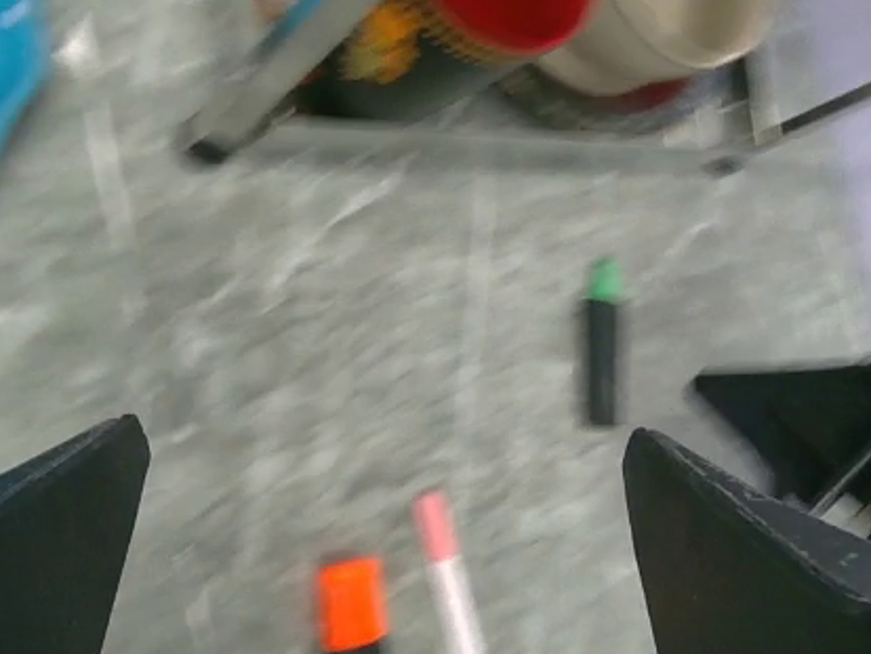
Turning the image 90 degrees counterclockwise, in which half would the stubby black marker at (604, 282) land, bottom or top?
A) bottom
B) top

B

Shifting my gaze from the orange marker at (352, 608) to the stubby black marker at (604, 282) in this shot, do my eyes move left or right?
A) right
B) left

A

